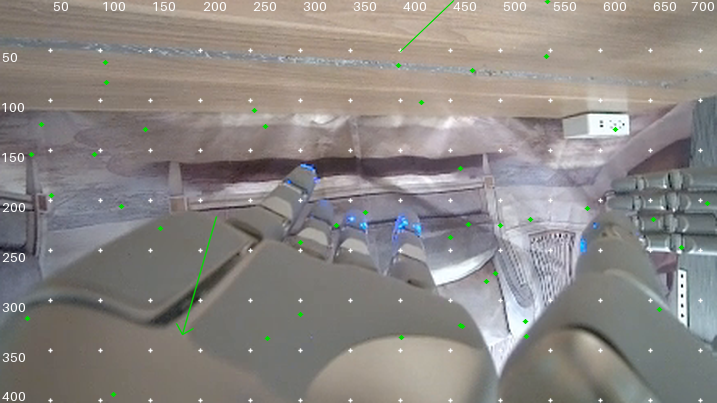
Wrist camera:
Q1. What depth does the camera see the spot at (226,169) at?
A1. Judging by eye, the spot at (226,169) is 0.576 m from the camera.

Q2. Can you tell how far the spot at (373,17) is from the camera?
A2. The spot at (373,17) has a depth from the camera of 0.281 m.

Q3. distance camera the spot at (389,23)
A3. From the viewpoint of this photo, the spot at (389,23) is 0.293 m away.

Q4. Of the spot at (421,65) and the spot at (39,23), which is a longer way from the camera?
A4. Between the spot at (421,65) and the spot at (39,23), the object deeper in the scene is the spot at (421,65).

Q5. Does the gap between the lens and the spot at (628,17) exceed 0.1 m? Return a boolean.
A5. True

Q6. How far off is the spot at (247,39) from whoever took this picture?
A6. The camera is separated from the spot at (247,39) by 0.321 m.

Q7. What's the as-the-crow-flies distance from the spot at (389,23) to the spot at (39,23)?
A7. The distance separating the spot at (389,23) and the spot at (39,23) is roughly 0.253 m.

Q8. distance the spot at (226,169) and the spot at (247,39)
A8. The spot at (247,39) lies at a distance from the spot at (226,169) of about 0.288 m.

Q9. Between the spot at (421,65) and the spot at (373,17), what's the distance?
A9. Between the spot at (421,65) and the spot at (373,17), the distance is 0.136 m.

